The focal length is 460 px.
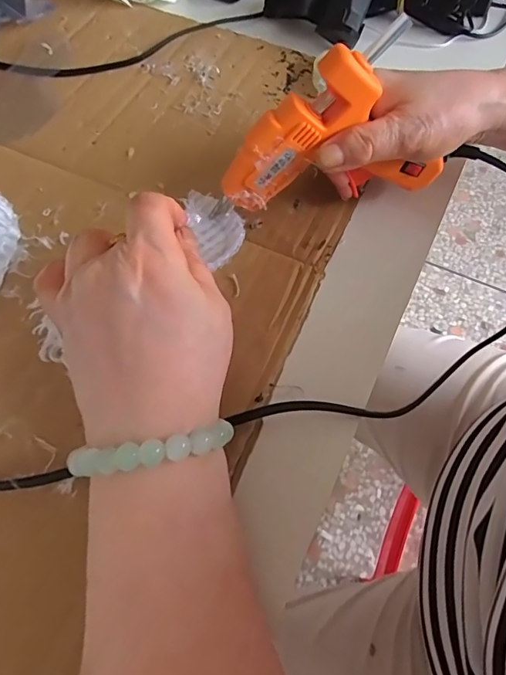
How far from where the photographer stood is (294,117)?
0.236 m

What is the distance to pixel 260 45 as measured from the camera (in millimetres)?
366

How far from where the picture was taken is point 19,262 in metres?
0.297

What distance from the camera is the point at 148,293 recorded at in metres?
0.200

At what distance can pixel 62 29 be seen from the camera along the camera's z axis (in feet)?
1.279

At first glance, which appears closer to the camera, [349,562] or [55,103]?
[55,103]

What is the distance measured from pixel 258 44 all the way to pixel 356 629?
0.503 metres

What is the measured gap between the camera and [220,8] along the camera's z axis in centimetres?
40.1

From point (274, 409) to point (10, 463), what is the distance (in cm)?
13.4

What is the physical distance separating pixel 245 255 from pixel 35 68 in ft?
0.822

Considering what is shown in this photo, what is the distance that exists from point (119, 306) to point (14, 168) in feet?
0.670

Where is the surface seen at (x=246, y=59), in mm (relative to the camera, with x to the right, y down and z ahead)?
(-5, -239, 362)

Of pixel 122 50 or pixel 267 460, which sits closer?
pixel 267 460

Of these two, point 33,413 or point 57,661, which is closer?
point 57,661

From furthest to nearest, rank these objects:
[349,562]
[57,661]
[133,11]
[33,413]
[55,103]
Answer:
[349,562]
[133,11]
[55,103]
[33,413]
[57,661]

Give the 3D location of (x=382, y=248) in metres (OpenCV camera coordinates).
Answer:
(0.112, -0.077, 0.371)

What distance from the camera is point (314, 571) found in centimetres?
94.5

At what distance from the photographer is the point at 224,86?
1.147 ft

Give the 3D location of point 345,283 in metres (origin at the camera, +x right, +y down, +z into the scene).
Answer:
(0.085, -0.050, 0.400)

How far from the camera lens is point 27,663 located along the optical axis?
0.773 ft

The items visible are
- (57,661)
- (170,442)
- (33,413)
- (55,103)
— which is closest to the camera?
(170,442)

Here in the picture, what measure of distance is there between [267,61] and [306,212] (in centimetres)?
16.3

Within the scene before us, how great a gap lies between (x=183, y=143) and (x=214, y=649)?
294 mm
